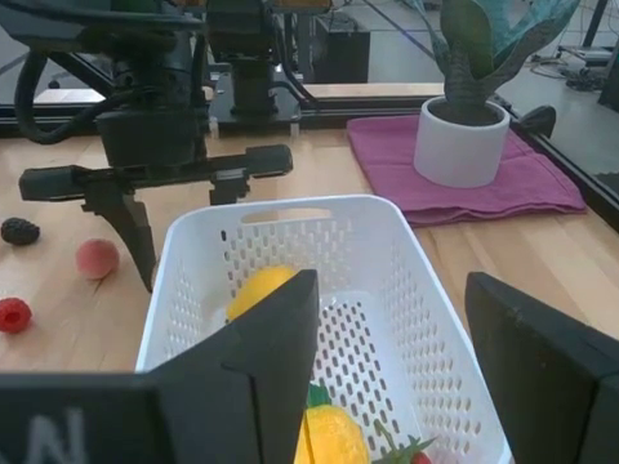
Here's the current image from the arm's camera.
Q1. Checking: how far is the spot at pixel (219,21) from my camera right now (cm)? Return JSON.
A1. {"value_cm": 48.4}

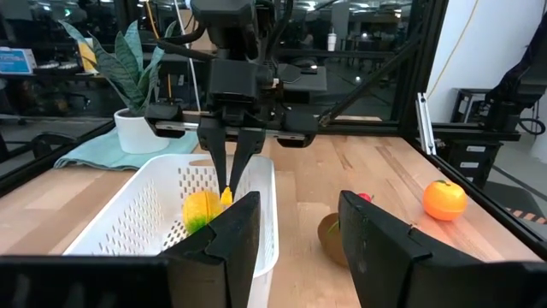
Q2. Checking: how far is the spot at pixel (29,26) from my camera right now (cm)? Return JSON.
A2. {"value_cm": 286.4}

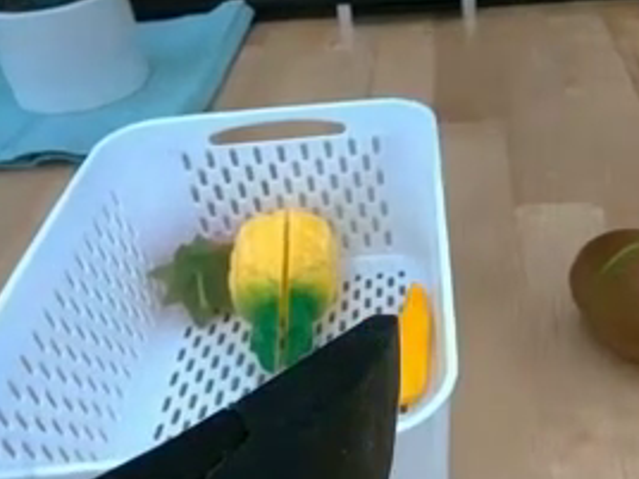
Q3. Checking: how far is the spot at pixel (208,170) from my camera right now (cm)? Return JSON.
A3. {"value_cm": 37.8}

